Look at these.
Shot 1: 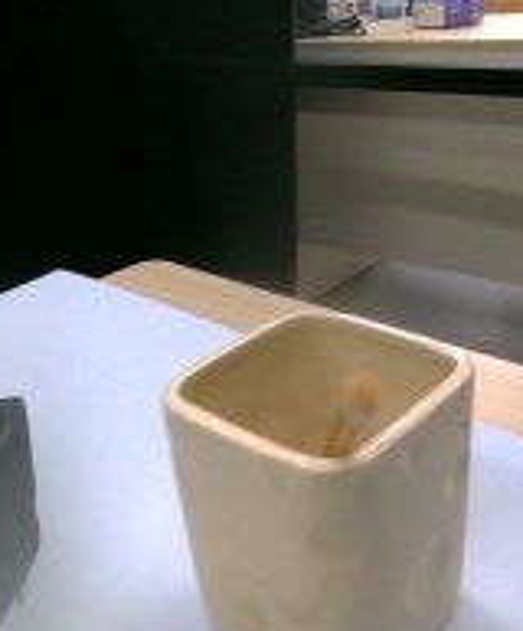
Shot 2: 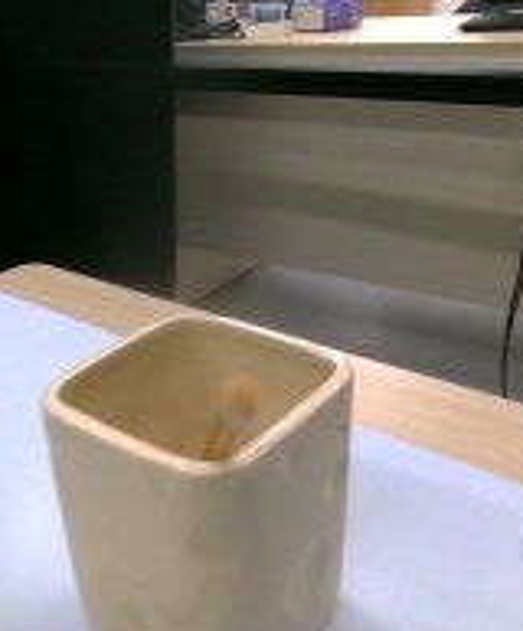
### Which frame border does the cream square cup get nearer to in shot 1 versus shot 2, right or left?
right

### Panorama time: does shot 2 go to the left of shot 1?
no

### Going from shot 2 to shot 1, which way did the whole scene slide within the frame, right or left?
right

